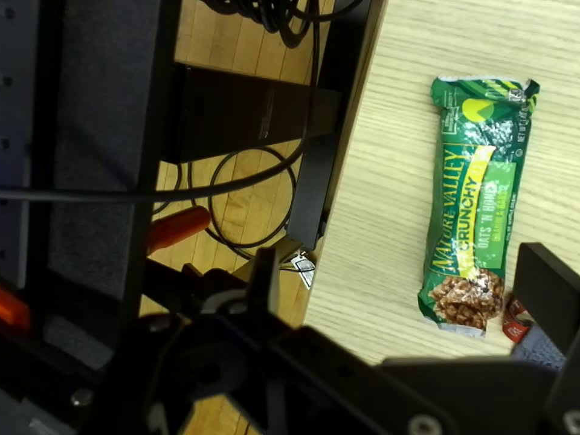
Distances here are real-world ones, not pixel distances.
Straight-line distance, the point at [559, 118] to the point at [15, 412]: 270 millimetres.
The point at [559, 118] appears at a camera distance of 211 millimetres.
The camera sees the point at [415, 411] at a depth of 71 millimetres.
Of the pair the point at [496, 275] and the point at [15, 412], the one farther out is the point at [496, 275].
